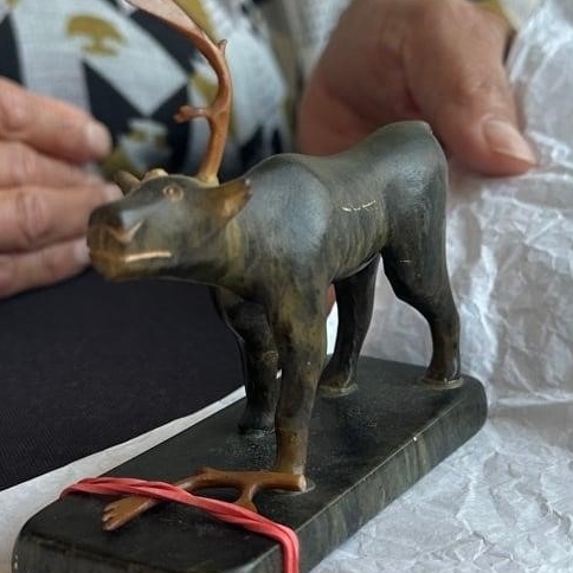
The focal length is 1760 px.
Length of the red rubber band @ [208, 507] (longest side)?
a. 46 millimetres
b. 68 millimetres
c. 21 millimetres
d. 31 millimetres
b. 68 millimetres
